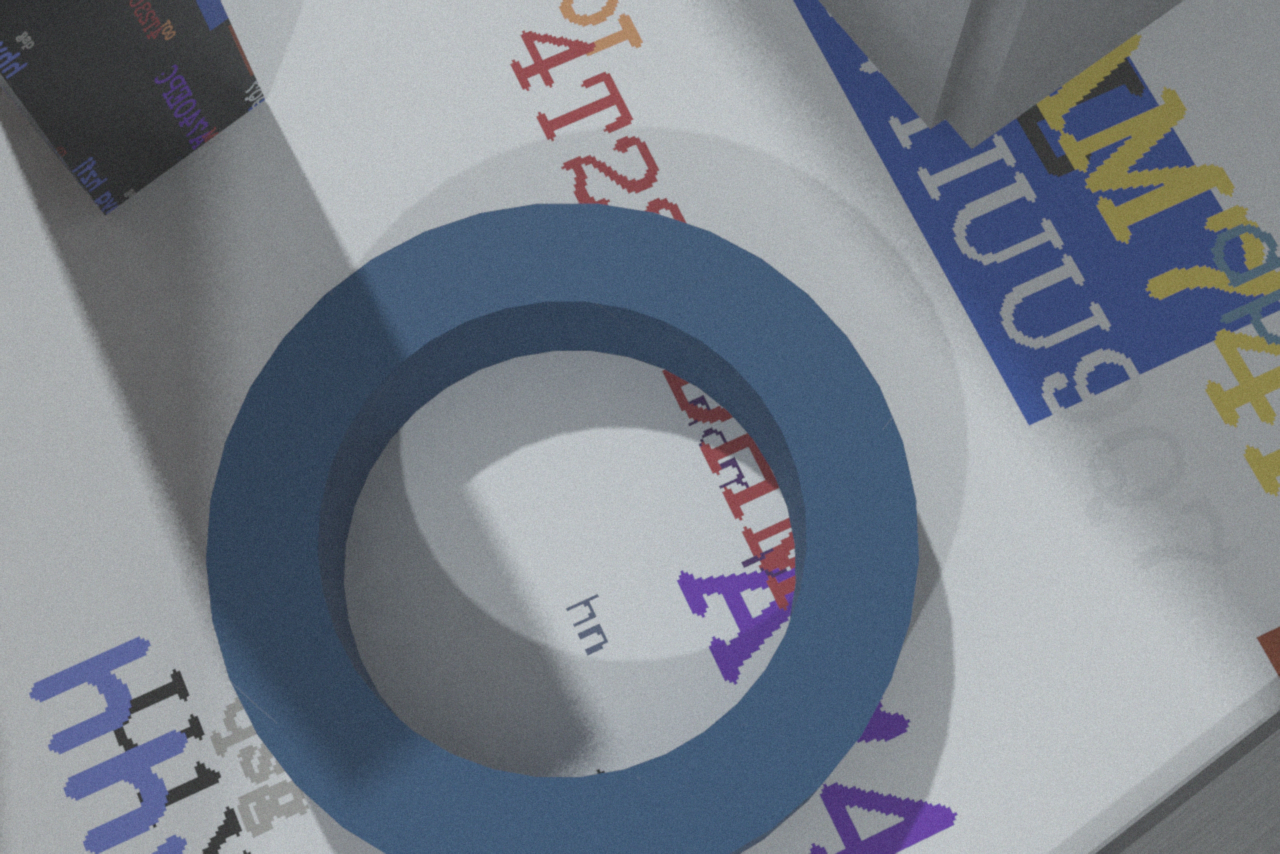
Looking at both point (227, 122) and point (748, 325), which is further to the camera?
point (227, 122)

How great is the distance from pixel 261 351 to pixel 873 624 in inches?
4.63

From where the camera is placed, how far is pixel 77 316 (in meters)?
0.314

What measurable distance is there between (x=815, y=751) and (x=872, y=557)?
0.102 feet

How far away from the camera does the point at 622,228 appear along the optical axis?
0.291 m

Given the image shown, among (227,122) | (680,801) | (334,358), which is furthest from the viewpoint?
(227,122)

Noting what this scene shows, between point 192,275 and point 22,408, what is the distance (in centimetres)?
3.7

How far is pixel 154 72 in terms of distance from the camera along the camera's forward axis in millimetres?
295

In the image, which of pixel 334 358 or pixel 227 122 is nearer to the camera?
pixel 334 358

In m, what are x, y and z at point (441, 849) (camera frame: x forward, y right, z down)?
(0.263, -0.029, 0.062)

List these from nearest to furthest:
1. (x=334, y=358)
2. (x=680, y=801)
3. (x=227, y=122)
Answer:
(x=680, y=801)
(x=334, y=358)
(x=227, y=122)

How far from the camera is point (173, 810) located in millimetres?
289

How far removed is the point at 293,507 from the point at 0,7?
0.085 meters

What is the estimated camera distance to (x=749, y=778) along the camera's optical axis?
26.5 centimetres

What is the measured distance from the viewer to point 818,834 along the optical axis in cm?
28.6

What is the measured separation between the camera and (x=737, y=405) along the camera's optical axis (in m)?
0.299

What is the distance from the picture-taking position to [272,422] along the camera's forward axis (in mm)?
282

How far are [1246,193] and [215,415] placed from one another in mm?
186

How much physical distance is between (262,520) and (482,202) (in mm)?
75

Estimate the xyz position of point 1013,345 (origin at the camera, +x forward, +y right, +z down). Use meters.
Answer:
(0.310, 0.065, -0.014)

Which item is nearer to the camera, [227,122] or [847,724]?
[847,724]

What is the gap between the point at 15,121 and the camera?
0.325 m

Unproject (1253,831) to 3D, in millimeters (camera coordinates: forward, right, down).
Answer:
(274, 94, 62)
